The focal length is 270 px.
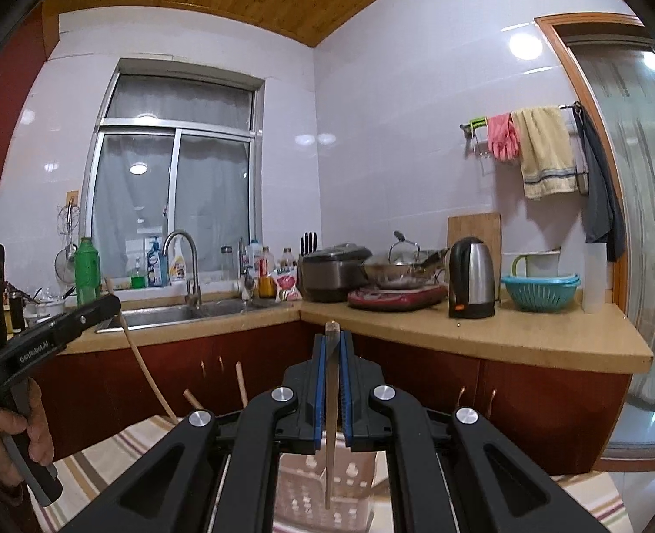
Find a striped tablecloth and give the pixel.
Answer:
[104,460]

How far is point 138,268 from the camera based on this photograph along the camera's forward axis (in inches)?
44.58

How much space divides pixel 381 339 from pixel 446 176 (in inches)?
32.74

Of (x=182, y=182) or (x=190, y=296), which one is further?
(x=182, y=182)

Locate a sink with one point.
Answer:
(178, 315)

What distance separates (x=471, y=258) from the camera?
2.182 ft

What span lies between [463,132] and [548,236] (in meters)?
0.595

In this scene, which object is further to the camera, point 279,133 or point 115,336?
point 279,133

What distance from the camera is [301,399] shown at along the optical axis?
0.257 ft

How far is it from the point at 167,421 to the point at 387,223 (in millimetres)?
1312

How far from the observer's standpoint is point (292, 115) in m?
1.724

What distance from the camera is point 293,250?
4.814 feet

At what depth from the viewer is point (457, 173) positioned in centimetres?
105.8

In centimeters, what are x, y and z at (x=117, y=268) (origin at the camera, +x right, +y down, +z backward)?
(-120.3, 0.0, -118.4)

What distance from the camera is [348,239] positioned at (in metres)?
1.644

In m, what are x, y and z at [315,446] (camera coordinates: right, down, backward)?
(-0.003, 0.051, -0.064)

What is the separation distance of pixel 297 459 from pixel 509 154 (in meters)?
1.099

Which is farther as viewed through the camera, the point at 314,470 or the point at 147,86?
the point at 147,86

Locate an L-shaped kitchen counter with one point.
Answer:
(482, 334)

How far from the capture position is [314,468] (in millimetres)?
287
